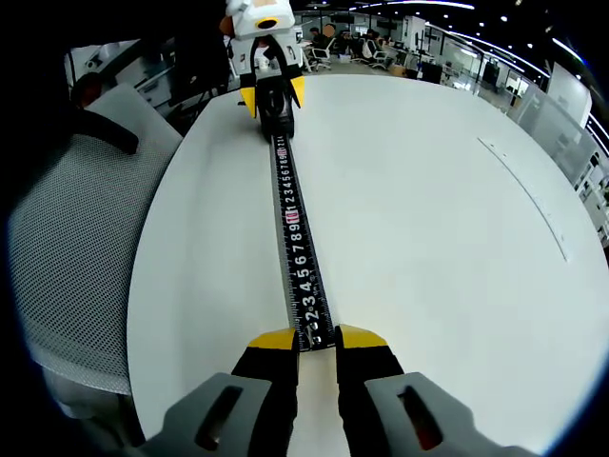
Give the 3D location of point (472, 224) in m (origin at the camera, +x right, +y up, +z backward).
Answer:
(0.169, 0.011, -0.164)

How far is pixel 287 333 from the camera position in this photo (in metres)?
0.096

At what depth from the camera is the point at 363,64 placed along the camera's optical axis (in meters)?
3.364

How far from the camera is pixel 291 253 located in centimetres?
14.8

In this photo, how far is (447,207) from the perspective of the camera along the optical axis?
0.178 m

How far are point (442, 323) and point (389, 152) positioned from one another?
0.204 meters

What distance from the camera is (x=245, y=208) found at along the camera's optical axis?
18.9 cm

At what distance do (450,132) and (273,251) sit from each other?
0.369 meters

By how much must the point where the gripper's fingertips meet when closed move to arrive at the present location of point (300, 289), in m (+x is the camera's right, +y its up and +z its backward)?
(-0.012, 0.025, -0.005)

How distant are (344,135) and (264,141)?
0.373ft

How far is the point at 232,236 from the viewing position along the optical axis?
172 millimetres

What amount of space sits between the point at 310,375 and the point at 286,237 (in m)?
0.103

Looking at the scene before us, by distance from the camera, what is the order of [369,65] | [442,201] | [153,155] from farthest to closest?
[369,65] → [153,155] → [442,201]

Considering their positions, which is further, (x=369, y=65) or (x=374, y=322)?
(x=369, y=65)

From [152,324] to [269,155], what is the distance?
22.9cm

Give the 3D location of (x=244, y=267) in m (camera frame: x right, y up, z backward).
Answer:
(-0.055, -0.026, -0.155)

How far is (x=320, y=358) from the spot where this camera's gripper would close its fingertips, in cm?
2.2

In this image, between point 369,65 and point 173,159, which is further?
point 369,65

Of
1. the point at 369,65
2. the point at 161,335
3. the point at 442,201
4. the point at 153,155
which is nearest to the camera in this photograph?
the point at 161,335

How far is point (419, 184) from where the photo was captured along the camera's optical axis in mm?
197

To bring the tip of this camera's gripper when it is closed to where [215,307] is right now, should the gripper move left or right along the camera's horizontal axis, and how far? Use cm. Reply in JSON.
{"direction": "left", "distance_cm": 7.9}

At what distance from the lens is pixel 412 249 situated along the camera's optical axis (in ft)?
0.506

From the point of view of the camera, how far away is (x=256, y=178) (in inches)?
8.39

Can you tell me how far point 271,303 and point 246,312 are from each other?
20 mm

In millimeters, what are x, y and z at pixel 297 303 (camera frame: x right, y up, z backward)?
(-10, -44, -125)

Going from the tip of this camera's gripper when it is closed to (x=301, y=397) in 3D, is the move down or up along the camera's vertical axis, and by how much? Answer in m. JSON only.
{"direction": "down", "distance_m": 0.044}

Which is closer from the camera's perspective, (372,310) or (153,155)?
(372,310)
